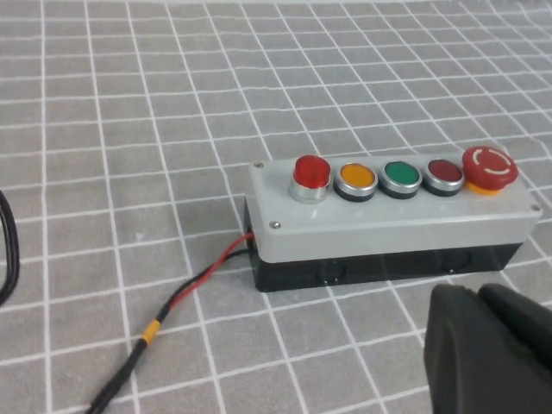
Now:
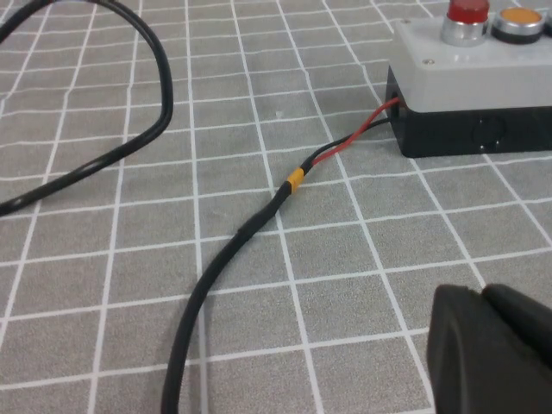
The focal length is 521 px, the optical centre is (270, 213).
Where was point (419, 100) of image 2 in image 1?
[268, 254]
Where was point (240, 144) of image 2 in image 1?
[97, 278]
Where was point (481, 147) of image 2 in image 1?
[325, 281]
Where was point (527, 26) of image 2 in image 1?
[362, 189]
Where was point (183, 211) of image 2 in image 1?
[33, 375]
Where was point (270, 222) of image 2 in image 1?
[125, 384]
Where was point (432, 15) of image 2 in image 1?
[294, 106]
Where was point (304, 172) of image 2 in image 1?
[160, 321]
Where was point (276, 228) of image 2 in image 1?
[131, 392]
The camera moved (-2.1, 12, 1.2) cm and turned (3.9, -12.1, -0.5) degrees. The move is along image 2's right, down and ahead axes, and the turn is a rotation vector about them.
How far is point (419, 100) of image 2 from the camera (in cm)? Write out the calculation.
Match in image 1: (268, 254)
Lens distortion: small
With the camera's turn undone = (268, 254) rotated by (-3.9, 12.1, 0.5) degrees = (380, 292)
Disparity in y = 292 - 100 = 192 px
Pixels from centre = 292 - 213 = 79 px
Depth = (focal length * move down - pixels from centre * move ahead) / disparity = (521 * 12 - 79 * 1.2) / 192 = (6252 - 94.8) / 192 = 6157.2 / 192 = 32.1 cm
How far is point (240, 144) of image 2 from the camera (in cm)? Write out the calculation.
Match in image 1: (97, 278)
Lens distortion: small
With the camera's turn undone = (97, 278) rotated by (-3.9, 12.1, 0.5) degrees = (211, 310)
Disparity in y = 310 - 144 = 166 px
Pixels from centre = 310 - 213 = 97 px
Depth = (focal length * move down - pixels from centre * move ahead) / disparity = (521 * 12 - 97 * 1.2) / 166 = (6252 - 116.4) / 166 = 6135.6 / 166 = 37.0 cm
